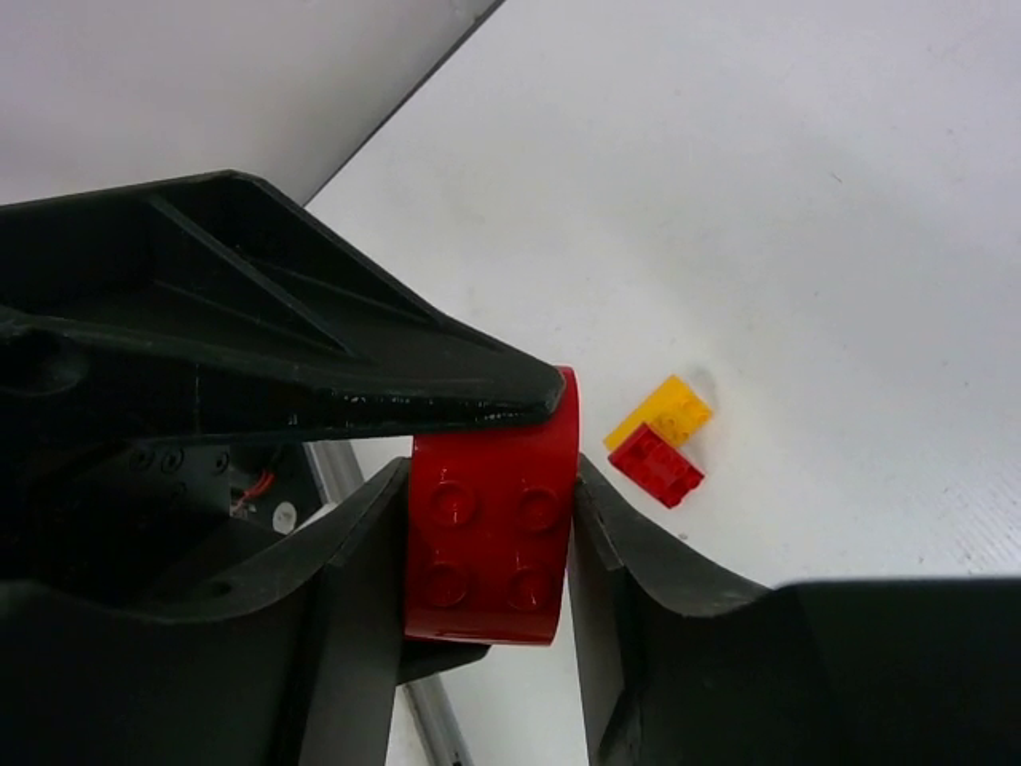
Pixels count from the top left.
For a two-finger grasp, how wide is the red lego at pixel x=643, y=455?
Just about 3.0 cm.
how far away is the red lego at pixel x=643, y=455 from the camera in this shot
37.5 cm, roughly.
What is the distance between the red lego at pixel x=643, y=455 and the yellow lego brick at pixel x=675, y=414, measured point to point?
The distance is about 3.6 cm.
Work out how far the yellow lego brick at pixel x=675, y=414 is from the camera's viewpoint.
39.0 cm.
